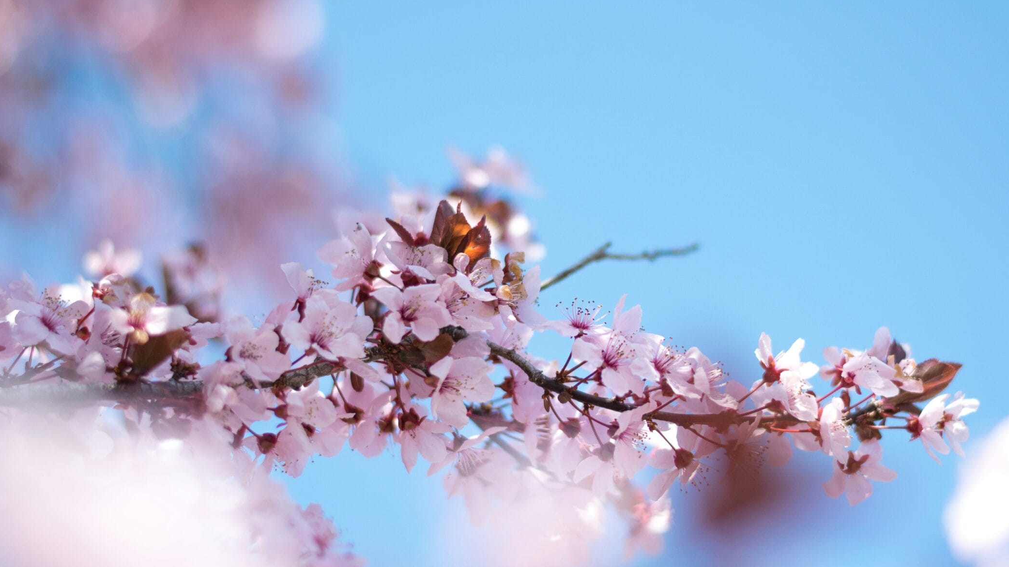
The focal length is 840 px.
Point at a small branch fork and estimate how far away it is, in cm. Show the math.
Location: (621, 257)
Opposite edges: (539, 288), (697, 244)
Size in pixels = sqrt((697 - 539)**2 + (288 - 244)**2) = 164 px
True size ~ 5.4 cm
Depth = focal length * true size / size in pixels = 840 * 5.4 / 164 = 27.7 cm
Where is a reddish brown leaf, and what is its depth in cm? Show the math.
Location: (929, 381)
Opposite edges: (888, 405), (959, 363)
Size in pixels = sqrt((959 - 888)**2 + (405 - 363)**2) = 82 px
True size ~ 2.3 cm
Depth = focal length * true size / size in pixels = 840 * 2.3 / 82 = 23.6 cm
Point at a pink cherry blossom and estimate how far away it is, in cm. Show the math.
Location: (329, 328)
Opposite edges: (285, 321), (367, 334)
Size in pixels = sqrt((367 - 285)**2 + (334 - 321)**2) = 83 px
True size ~ 2.0 cm
Depth = focal length * true size / size in pixels = 840 * 2.0 / 83 = 20.2 cm
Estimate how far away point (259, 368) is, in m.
0.210
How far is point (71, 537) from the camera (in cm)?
15.1
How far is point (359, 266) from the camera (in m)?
0.218
